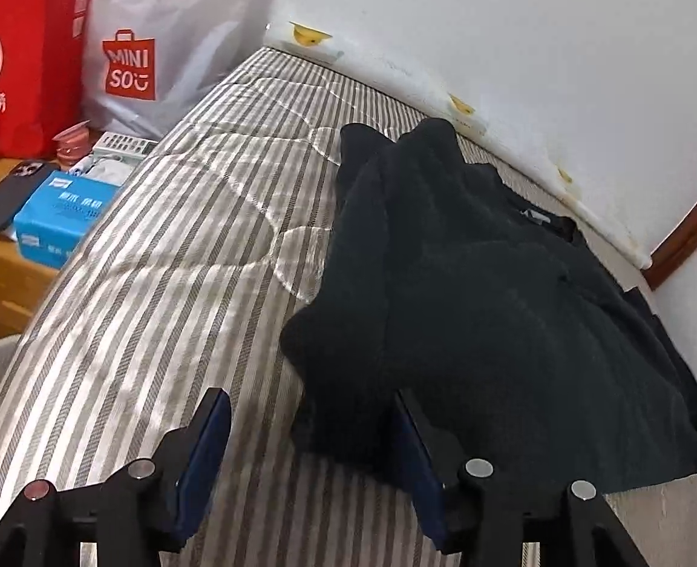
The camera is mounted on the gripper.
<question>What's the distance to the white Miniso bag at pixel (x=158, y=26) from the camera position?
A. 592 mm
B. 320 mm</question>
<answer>B</answer>
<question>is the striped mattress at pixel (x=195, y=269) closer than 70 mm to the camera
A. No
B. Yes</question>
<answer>A</answer>
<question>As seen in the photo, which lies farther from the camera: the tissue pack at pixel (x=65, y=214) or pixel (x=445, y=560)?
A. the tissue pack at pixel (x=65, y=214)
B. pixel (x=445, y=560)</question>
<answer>A</answer>
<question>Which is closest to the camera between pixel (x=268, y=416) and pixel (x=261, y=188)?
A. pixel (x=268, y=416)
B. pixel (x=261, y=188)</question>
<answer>A</answer>
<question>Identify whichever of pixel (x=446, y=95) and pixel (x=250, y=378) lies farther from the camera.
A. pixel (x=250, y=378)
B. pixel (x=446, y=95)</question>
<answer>B</answer>
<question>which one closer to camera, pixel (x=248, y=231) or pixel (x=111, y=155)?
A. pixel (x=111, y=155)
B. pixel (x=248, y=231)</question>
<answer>B</answer>
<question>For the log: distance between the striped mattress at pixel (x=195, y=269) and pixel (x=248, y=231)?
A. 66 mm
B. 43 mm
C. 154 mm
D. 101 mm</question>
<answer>B</answer>
